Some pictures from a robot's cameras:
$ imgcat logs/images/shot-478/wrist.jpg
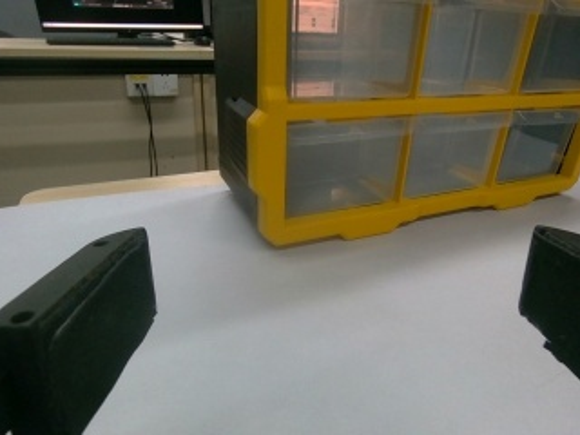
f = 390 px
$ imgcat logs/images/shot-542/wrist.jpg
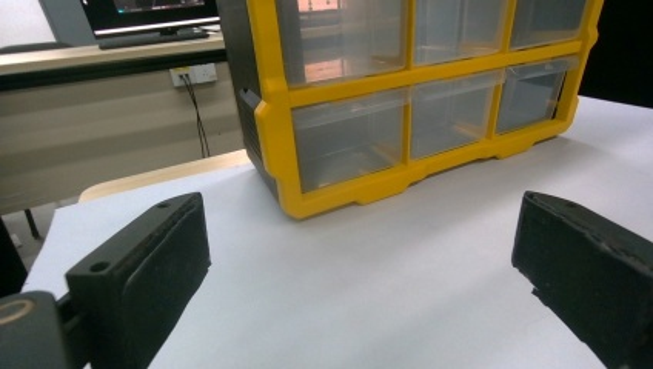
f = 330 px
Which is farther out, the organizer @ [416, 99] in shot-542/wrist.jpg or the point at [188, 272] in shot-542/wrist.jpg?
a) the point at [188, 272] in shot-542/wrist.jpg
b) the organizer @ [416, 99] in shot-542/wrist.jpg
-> b
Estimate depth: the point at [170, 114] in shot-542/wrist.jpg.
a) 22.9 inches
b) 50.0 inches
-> b
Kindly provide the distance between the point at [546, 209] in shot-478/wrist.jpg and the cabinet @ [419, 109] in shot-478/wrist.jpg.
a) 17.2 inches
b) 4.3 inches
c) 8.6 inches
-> c
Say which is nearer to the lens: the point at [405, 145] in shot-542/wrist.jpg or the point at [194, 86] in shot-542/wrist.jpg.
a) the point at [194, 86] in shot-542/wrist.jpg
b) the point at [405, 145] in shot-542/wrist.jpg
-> b
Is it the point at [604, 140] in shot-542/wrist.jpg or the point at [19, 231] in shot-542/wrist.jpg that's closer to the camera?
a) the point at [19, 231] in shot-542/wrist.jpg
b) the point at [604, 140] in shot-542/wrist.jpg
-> b
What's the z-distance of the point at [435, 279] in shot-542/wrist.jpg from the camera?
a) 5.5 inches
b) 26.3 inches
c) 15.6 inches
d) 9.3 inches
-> d
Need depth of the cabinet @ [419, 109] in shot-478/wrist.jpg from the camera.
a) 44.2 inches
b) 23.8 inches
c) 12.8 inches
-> c
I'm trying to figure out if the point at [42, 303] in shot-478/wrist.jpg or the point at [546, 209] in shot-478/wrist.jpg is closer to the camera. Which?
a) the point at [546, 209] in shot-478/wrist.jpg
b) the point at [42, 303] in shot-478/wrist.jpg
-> b
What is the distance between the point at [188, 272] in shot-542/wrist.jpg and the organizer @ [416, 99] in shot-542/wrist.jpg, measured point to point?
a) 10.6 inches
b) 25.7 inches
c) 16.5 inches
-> a
